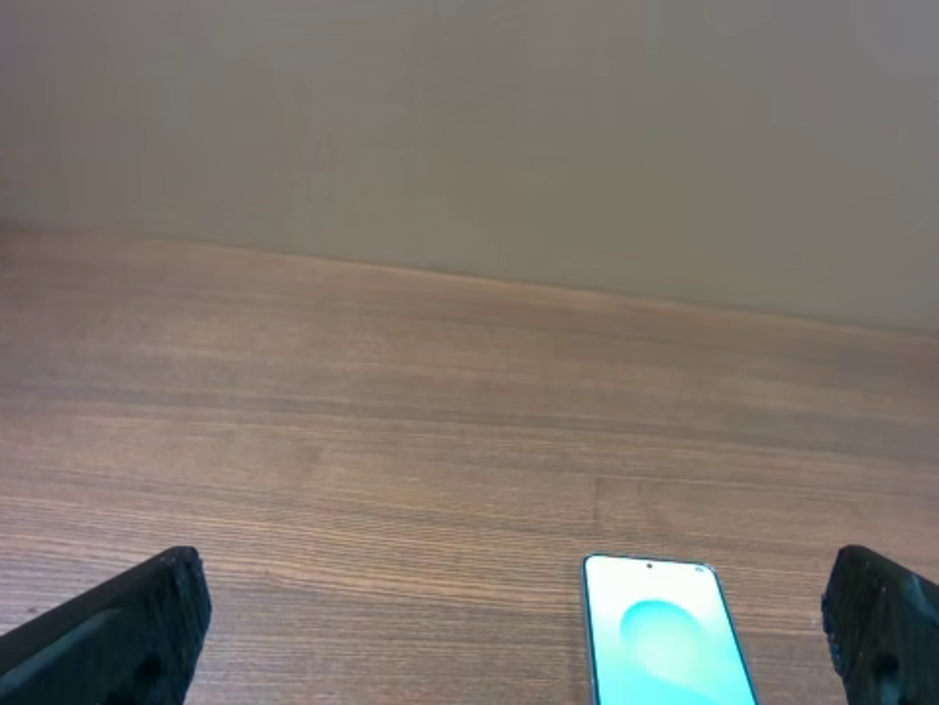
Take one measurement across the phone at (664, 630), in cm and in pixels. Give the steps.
Actual size ≈ 6.9 cm
Opposite edges: (588, 630), (733, 630)
Apparent size = 733 − 588 = 145 px
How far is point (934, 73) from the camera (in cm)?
53.8
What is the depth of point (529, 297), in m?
0.597
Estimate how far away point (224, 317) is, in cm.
48.5
